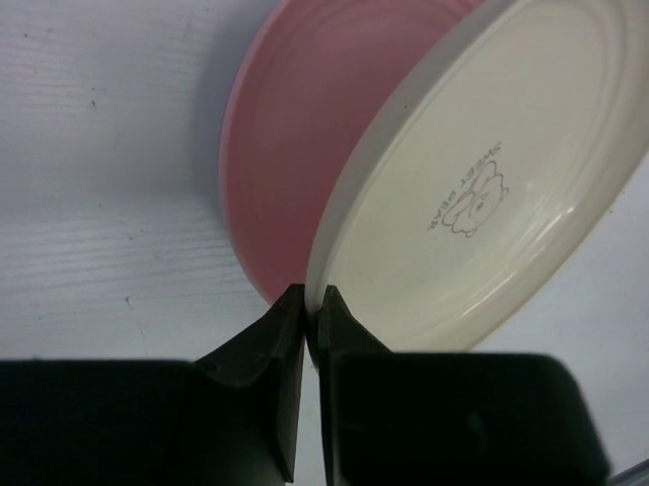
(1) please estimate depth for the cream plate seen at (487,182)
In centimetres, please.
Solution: In this image, the depth of the cream plate seen at (487,182) is roughly 17.2 cm.
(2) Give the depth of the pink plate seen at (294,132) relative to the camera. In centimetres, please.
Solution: The camera sees the pink plate seen at (294,132) at a depth of 19.3 cm.
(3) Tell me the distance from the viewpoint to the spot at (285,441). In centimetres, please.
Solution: The distance from the camera to the spot at (285,441) is 6.2 cm.
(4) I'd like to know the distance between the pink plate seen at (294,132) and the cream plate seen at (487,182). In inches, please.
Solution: The Euclidean distance from the pink plate seen at (294,132) to the cream plate seen at (487,182) measures 3.6 in.
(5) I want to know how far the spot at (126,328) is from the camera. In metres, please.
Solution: The z-distance from the camera to the spot at (126,328) is 0.201 m.
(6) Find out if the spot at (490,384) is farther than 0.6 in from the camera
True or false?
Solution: True.
